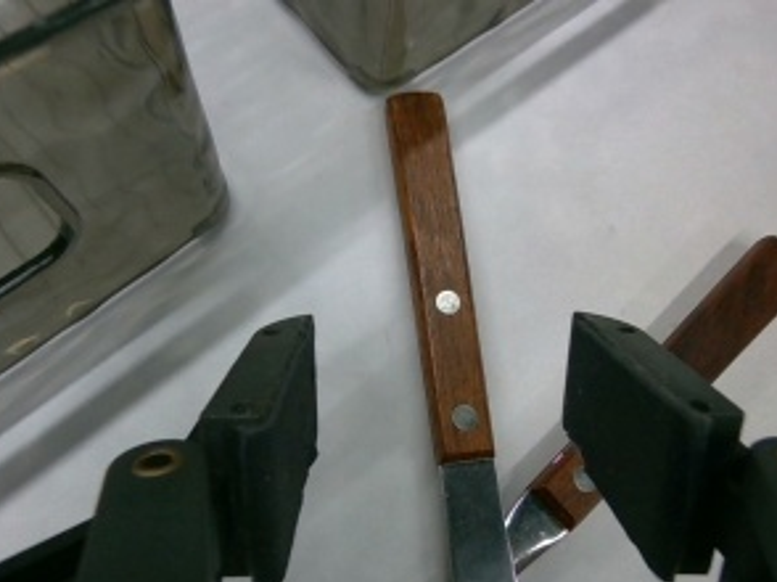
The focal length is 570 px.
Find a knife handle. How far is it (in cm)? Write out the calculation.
Location: (418, 138)
Opposite edges: (411, 280), (466, 272)
Size in pixels = √((466 − 411)² + (280 − 272)²) = 56 px
Real size ≈ 1.4 cm
Depth = focal length × real size ÷ size in pixels = 570 × 1.4 ÷ 56 = 14.2 cm
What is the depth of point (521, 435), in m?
0.140
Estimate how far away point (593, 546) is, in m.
0.134
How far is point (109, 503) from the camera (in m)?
0.060
